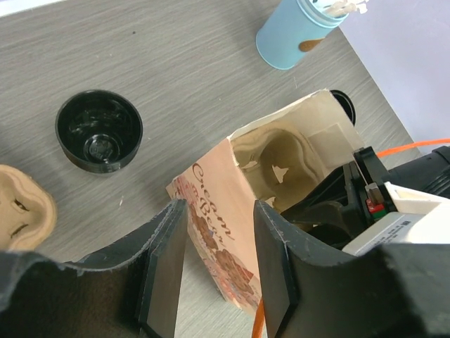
Q1. To get farther from the brown cup carrier at pixel (27, 207), which way should the gripper slide sideways in the camera's view, right or left?
A1. right

Q2. Of the two sideways gaps around the brown cup carrier at pixel (27, 207), is the gap to the left border the smaller one?
A2. yes

